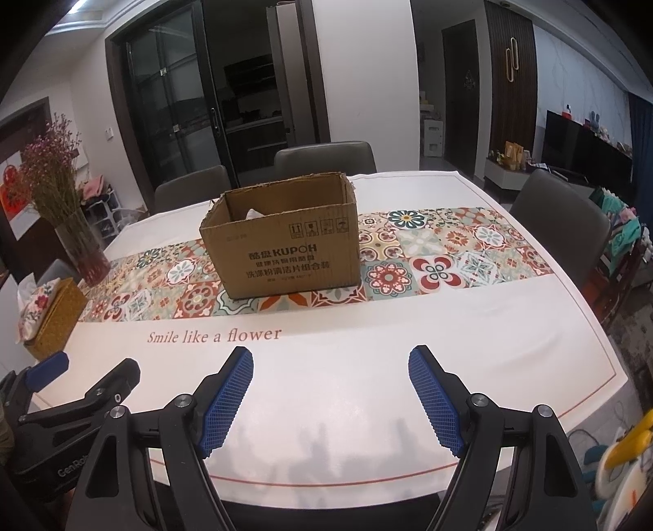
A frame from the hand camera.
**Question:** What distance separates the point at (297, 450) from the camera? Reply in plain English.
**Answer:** In camera coordinates, the point at (297, 450) has a depth of 243 millimetres.

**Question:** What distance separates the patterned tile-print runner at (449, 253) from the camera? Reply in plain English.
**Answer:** In camera coordinates, the patterned tile-print runner at (449, 253) has a depth of 469 millimetres.

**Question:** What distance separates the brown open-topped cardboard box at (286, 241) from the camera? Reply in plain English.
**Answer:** In camera coordinates, the brown open-topped cardboard box at (286, 241) has a depth of 357 millimetres.

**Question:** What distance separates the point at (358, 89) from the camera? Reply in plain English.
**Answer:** In camera coordinates, the point at (358, 89) has a depth of 1210 millimetres.

